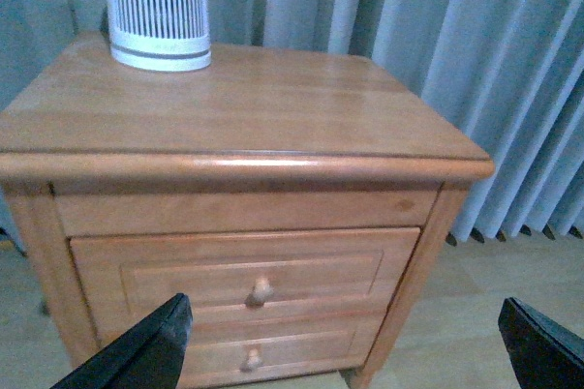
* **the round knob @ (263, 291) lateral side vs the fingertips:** Left
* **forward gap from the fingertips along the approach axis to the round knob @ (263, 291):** 282 mm
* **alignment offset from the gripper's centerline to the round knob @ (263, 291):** Left 62 mm, down 222 mm
